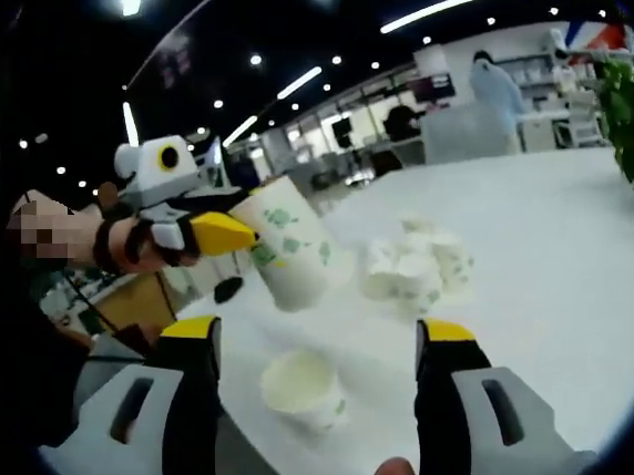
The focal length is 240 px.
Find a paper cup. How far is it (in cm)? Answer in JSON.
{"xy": [299, 262], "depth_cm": 15.1}
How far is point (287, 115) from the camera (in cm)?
543.8
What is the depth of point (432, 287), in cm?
24.3
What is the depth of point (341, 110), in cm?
528.7
